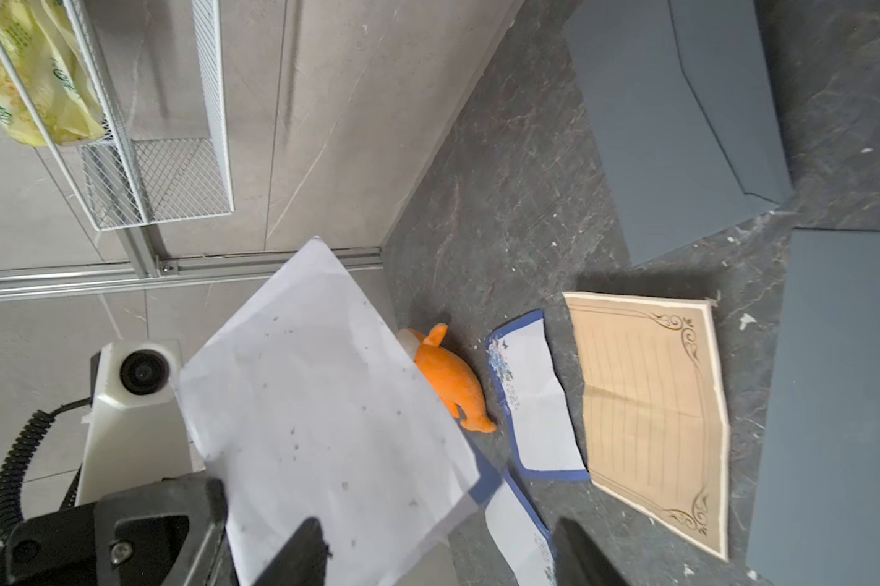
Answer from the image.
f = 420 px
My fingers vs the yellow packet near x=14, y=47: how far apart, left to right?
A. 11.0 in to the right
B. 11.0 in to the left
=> B
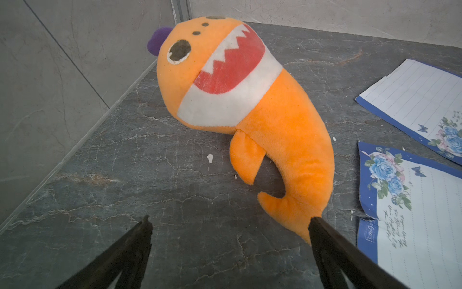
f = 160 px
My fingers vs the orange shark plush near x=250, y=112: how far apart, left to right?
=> 0.7 in to the right
